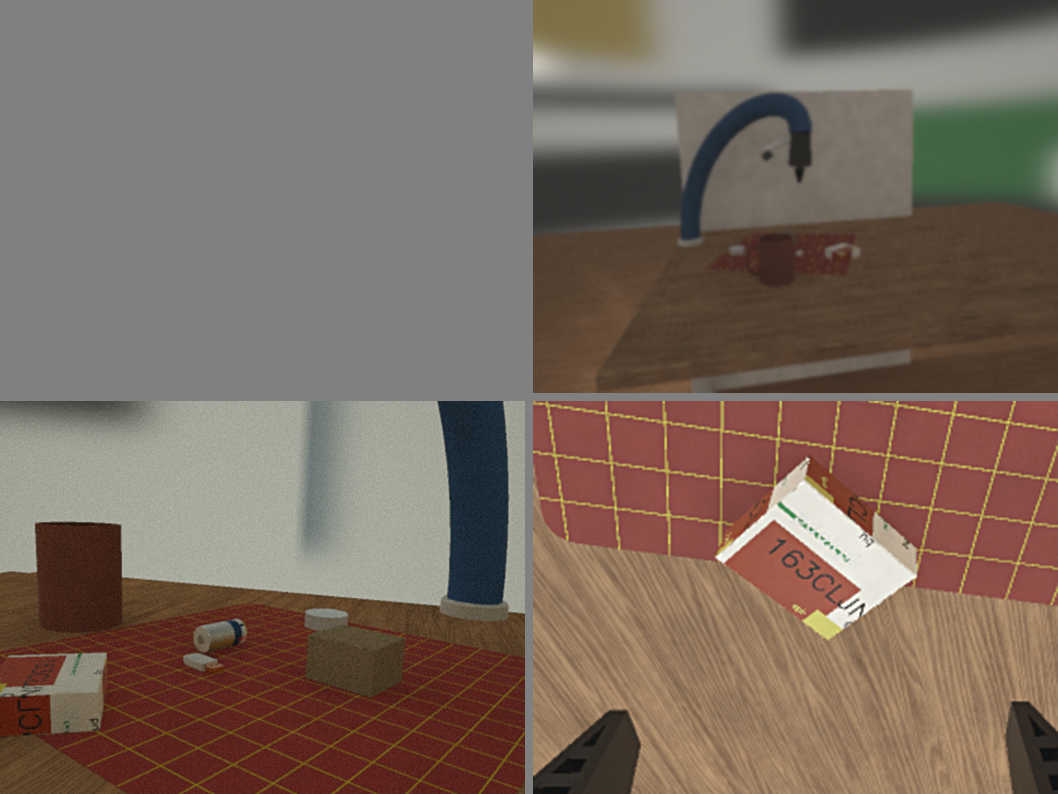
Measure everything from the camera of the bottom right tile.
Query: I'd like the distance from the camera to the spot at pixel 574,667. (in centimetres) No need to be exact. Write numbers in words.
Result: forty-seven centimetres
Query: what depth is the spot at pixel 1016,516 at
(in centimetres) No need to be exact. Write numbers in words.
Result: thirty-five centimetres
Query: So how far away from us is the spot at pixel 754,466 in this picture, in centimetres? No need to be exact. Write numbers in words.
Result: thirty-five centimetres
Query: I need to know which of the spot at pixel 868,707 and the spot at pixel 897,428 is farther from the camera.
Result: the spot at pixel 868,707
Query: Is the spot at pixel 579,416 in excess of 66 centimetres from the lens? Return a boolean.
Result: false
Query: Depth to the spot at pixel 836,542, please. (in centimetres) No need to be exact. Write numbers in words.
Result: thirty-four centimetres
